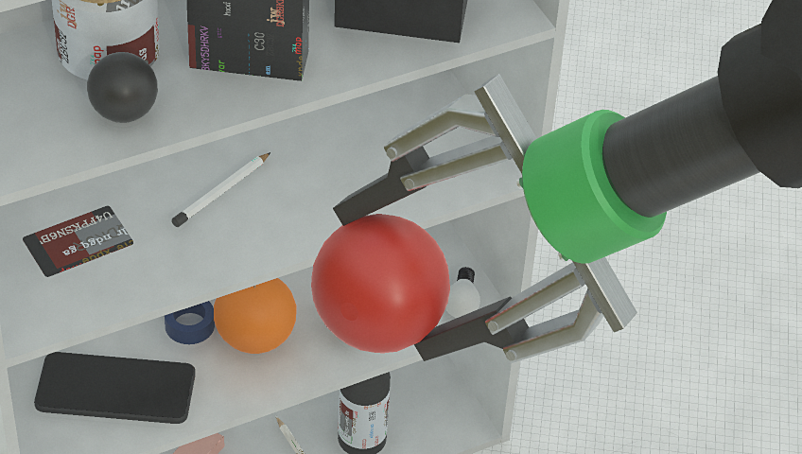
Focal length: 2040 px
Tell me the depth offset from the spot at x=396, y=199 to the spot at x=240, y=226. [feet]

Just about 3.2 ft.

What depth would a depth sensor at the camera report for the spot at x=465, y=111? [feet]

About 2.7 ft from the camera.

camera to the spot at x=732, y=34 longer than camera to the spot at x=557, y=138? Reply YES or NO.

YES

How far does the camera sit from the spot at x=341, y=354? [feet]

6.6 ft from the camera.

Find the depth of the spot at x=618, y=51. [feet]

I'd estimate 8.6 ft.

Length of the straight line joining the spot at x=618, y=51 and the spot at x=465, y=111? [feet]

I'd say 6.0 ft.

